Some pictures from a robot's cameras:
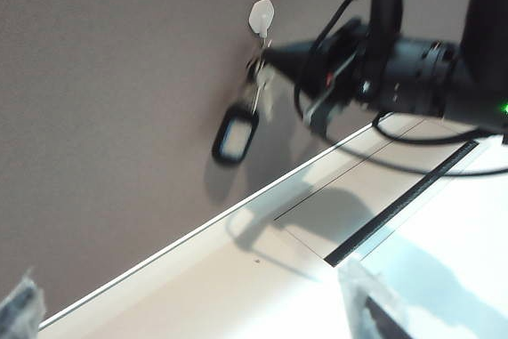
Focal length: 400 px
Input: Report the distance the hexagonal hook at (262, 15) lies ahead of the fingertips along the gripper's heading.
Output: ~32.3 centimetres
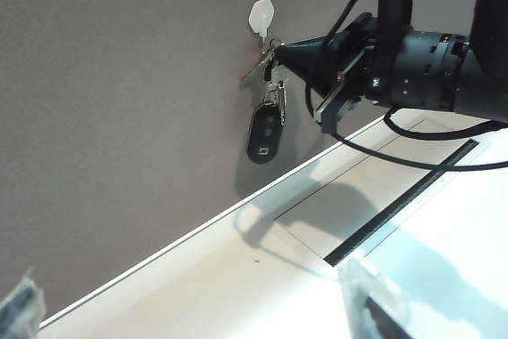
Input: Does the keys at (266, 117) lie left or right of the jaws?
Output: right
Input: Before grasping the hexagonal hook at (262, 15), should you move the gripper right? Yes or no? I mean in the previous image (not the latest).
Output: yes
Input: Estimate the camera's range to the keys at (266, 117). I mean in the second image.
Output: ~43.5 centimetres
